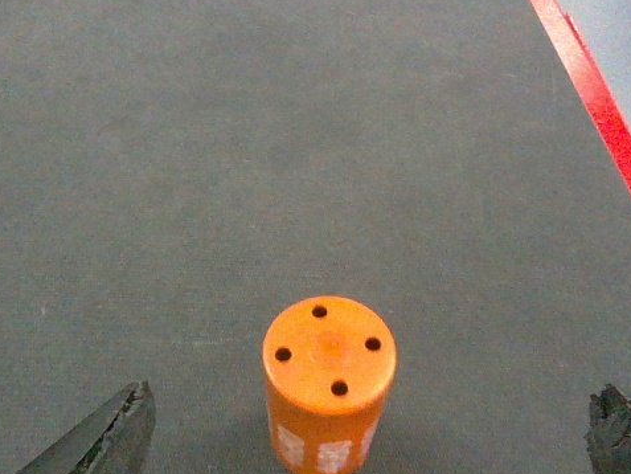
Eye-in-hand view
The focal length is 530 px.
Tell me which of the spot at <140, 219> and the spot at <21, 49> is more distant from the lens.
the spot at <21, 49>
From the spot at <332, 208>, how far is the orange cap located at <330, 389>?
18.7 centimeters
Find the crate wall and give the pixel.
can't see any crate wall
